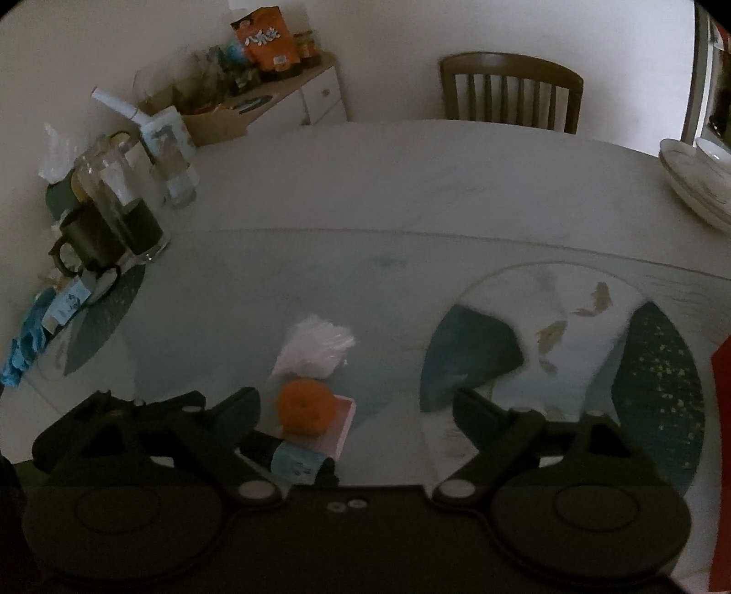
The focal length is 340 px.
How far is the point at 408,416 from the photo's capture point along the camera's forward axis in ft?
0.71

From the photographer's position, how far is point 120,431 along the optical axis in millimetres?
69

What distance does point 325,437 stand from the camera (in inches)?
8.09

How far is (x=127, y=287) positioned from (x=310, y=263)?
266 mm

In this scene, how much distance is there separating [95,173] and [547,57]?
120.0 cm

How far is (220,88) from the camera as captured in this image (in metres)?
0.81

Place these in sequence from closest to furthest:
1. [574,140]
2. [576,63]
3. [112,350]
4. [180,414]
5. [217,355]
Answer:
[180,414] < [217,355] < [112,350] < [574,140] < [576,63]

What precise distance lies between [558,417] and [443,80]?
106.9cm

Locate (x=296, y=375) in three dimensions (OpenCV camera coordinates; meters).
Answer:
(-0.046, 0.048, 0.253)

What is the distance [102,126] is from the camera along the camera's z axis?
494 mm

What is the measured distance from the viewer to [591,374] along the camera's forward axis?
20.4 centimetres

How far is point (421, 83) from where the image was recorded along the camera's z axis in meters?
0.96

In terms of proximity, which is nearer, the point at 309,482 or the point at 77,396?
the point at 309,482

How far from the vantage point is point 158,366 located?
283 millimetres

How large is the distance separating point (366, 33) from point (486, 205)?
3.168 feet

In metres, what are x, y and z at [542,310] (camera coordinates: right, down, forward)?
(0.148, -0.002, 0.246)

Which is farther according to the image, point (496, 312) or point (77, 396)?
point (77, 396)

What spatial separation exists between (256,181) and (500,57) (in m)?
0.88

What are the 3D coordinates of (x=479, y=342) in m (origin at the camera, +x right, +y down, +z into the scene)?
(0.090, 0.022, 0.241)

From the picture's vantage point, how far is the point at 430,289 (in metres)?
0.28

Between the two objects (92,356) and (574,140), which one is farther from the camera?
(574,140)

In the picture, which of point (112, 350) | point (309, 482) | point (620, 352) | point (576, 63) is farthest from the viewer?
point (576, 63)

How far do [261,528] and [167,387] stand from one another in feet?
0.89
